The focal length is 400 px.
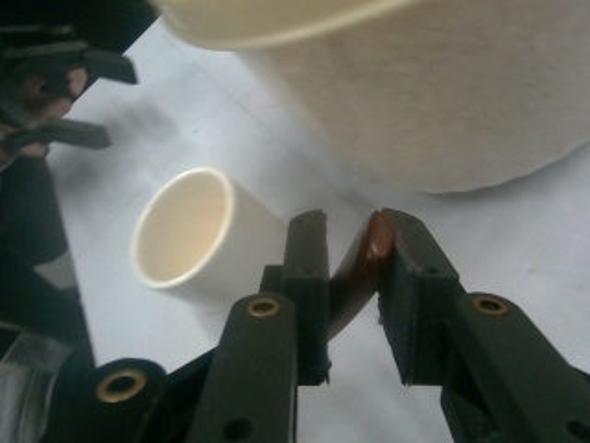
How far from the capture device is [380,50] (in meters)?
0.11

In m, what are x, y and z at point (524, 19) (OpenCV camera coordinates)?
(0.059, -0.052, 0.098)

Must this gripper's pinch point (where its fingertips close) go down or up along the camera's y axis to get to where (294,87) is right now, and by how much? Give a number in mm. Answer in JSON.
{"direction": "up", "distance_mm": 53}

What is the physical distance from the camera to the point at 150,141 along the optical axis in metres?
0.38

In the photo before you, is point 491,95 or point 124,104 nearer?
point 491,95

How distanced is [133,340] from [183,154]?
15.4cm

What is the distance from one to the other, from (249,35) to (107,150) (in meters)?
0.36

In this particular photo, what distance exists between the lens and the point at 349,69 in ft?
0.38

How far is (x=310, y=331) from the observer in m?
0.08

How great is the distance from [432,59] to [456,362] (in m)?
0.08

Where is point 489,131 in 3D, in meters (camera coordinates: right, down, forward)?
(0.067, -0.031, 0.133)

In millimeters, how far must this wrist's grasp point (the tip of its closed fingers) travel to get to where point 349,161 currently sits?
76

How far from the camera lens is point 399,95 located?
0.400 feet

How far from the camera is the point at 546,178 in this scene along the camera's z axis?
17.5cm

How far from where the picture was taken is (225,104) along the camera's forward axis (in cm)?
34.3

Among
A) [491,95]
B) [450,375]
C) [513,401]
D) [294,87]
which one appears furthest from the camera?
[294,87]

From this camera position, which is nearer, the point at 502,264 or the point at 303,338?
the point at 303,338

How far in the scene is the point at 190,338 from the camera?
0.25 metres

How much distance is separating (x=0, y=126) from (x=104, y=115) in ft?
0.56

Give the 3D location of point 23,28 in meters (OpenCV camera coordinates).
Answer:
(-0.220, -0.157, 0.335)

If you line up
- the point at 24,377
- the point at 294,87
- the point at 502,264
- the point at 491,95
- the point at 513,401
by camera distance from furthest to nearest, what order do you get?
1. the point at 24,377
2. the point at 502,264
3. the point at 294,87
4. the point at 491,95
5. the point at 513,401

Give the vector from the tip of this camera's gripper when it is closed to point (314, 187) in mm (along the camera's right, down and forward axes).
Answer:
(-3, -28, 137)

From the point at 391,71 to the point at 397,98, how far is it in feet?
0.04

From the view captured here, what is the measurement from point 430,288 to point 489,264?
0.12 meters

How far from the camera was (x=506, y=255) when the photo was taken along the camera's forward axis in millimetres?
170

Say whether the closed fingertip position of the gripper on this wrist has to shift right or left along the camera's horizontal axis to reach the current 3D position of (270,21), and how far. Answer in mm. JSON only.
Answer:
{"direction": "left", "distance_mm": 21}

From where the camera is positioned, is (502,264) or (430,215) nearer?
(502,264)
